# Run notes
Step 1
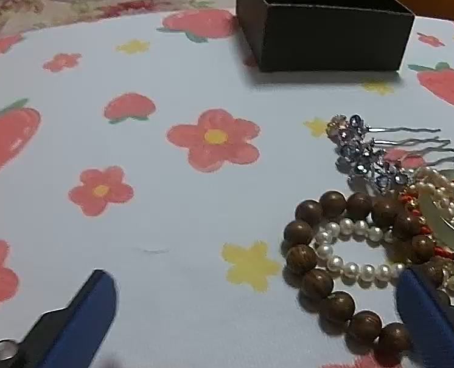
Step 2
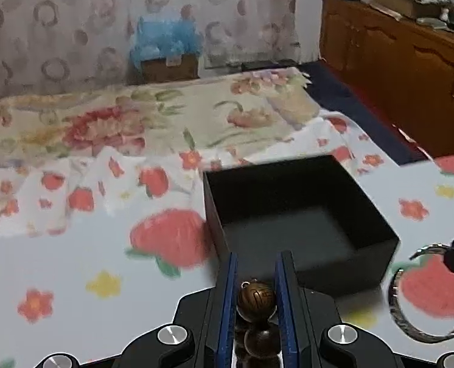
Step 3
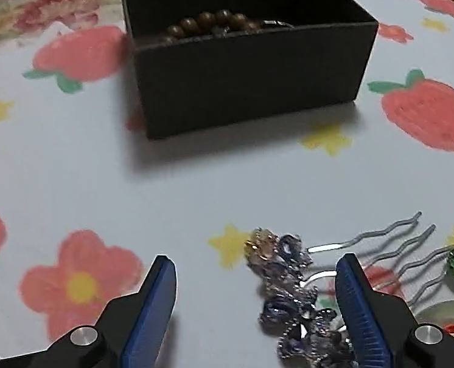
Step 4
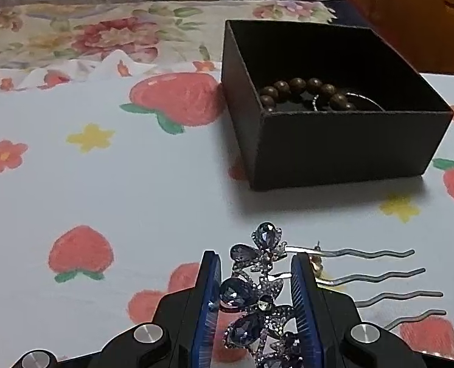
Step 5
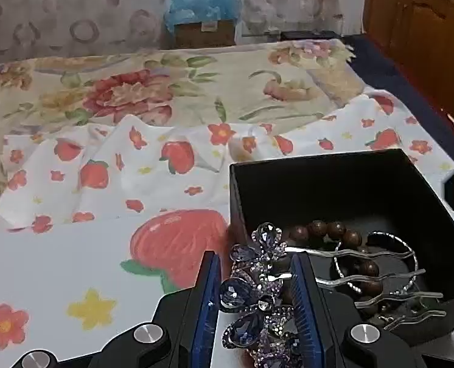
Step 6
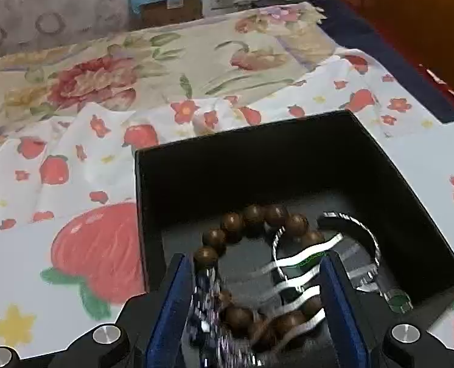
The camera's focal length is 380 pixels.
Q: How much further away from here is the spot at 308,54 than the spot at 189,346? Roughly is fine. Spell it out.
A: eighty-one centimetres
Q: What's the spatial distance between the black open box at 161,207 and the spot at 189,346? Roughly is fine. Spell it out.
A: eight centimetres
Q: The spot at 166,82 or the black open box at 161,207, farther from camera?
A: the spot at 166,82
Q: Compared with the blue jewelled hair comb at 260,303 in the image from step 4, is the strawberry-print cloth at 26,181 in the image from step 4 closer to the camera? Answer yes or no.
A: no
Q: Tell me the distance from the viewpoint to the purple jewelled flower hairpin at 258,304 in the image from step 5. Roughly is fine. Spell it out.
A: twelve centimetres
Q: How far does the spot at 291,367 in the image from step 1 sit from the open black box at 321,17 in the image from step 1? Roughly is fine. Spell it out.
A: twenty-three centimetres
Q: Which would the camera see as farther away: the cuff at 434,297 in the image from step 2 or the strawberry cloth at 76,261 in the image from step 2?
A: the strawberry cloth
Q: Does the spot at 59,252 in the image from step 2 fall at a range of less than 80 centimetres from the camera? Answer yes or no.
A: yes
